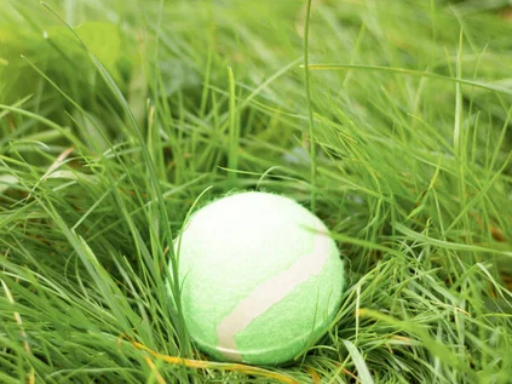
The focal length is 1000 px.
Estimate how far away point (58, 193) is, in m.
0.428
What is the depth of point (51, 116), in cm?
49.1
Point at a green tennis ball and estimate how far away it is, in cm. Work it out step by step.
Position in the image: (257, 279)
Edges: (231, 195), (282, 362)
Span in the image = √((282 − 231)² + (362 − 195)²) = 175 px
Actual span ≈ 6.7 cm
Distance = focal length × actual span / span in the image = 1000 × 6.7 / 175 = 38.3 cm
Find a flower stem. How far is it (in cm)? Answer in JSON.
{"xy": [309, 90], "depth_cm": 38.8}
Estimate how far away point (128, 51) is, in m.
0.503
